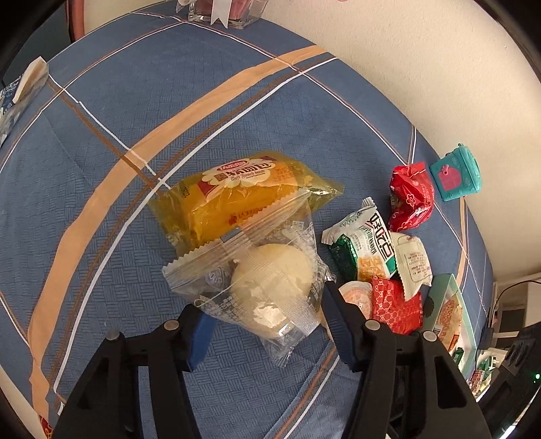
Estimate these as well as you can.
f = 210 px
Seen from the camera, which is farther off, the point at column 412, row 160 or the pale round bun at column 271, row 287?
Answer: For the point at column 412, row 160 versus the pale round bun at column 271, row 287, the deeper object is the point at column 412, row 160.
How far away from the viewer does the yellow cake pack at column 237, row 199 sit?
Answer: The yellow cake pack at column 237, row 199 lies at roughly 4 inches from the camera.
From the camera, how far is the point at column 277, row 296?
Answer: The camera sees the point at column 277, row 296 at a depth of 4 inches.
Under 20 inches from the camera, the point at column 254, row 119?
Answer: Yes.
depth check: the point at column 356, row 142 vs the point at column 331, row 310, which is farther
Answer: Between the point at column 356, row 142 and the point at column 331, row 310, the one lying at greater depth is the point at column 356, row 142.
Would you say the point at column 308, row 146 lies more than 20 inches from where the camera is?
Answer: No.
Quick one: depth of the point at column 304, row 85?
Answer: The point at column 304, row 85 is at a depth of 8 inches.
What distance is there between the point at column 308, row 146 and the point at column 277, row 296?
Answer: The distance from the point at column 308, row 146 to the point at column 277, row 296 is 6 inches.
